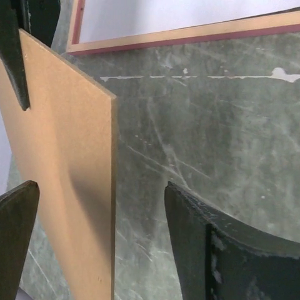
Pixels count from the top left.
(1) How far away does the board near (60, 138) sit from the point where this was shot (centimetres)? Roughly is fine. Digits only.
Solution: 15
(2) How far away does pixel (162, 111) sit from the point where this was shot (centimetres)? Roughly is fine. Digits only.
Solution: 43
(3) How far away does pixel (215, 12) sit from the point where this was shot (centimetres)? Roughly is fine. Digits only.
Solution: 40
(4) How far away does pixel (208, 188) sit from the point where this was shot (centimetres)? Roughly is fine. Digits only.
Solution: 39
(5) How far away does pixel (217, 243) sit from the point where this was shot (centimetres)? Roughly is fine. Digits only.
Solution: 7
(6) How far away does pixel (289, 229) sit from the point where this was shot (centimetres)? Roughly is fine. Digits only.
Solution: 34
